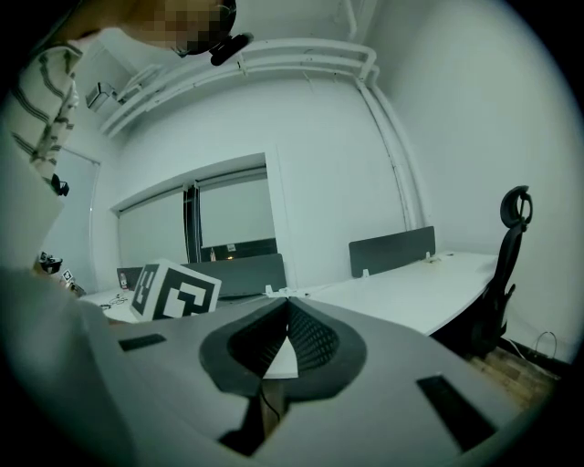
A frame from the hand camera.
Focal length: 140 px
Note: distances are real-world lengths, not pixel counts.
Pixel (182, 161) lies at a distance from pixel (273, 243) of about 112.0 cm.
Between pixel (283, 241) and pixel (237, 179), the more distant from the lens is pixel (237, 179).
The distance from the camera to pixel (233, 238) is 113.6 cm.
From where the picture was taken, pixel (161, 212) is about 109.9 cm away.
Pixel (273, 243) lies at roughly 113.1 cm from the camera.
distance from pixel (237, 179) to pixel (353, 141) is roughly 107.1 cm
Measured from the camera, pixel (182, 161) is 100.2 cm away.
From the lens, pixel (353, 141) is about 100.6 cm away.
